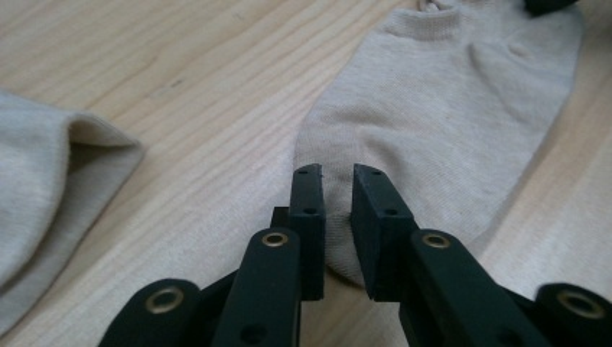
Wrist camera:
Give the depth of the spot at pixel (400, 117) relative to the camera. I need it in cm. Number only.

11.8

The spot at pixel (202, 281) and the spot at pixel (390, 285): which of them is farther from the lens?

spot at pixel (202, 281)

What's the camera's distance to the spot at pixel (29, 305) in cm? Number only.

9.9

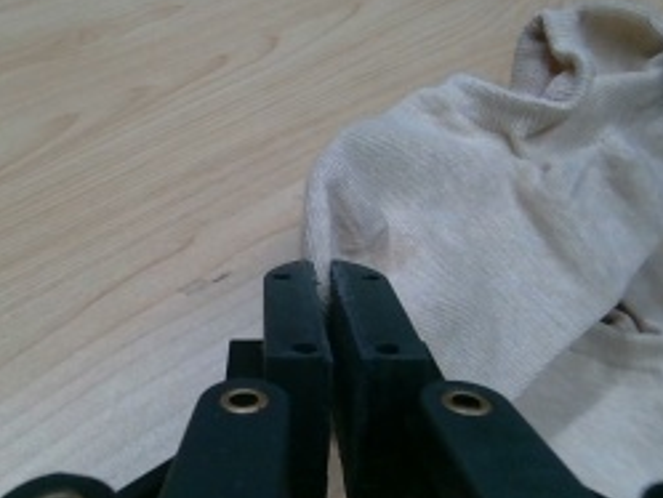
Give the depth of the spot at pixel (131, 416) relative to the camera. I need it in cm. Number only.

16.1

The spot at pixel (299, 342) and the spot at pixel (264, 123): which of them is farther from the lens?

spot at pixel (264, 123)

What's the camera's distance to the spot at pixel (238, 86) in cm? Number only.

27.8

